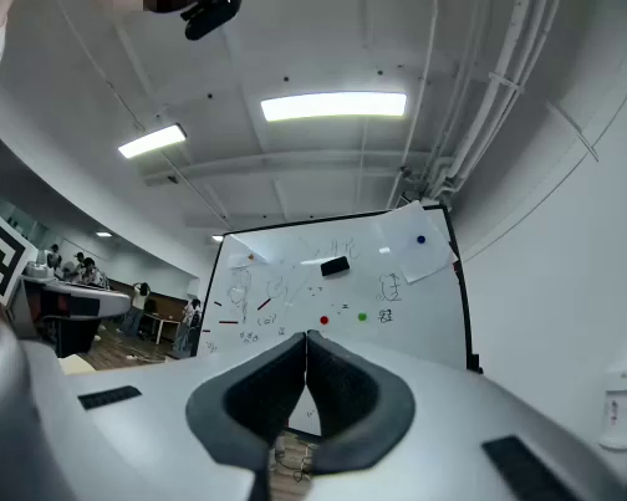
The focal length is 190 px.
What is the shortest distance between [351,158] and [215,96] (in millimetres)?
1994

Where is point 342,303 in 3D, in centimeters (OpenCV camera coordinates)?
(11.0, 20.2, 69.5)

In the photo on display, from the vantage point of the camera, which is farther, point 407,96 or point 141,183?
point 141,183

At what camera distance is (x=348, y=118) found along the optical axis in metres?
1.932

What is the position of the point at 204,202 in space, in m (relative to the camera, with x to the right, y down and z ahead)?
(-2.096, -0.915, 3.236)

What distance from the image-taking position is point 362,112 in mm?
1307

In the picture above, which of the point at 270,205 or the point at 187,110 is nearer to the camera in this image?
the point at 187,110

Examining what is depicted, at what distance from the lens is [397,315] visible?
0.609 m

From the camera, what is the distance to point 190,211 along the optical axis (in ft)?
12.960

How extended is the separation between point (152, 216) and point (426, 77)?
5.206 meters

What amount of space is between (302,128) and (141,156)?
3164 mm

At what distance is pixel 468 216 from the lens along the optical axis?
2.120 metres

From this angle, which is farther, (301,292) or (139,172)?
(139,172)

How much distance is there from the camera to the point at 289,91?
1.725 metres

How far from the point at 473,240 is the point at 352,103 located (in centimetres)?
221.5

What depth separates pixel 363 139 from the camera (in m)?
2.019

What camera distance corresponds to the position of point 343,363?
80 mm

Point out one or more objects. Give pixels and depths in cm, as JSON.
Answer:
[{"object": "black eraser", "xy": [335, 267], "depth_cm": 72.8}, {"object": "blue magnet", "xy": [421, 240], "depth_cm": 67.5}]
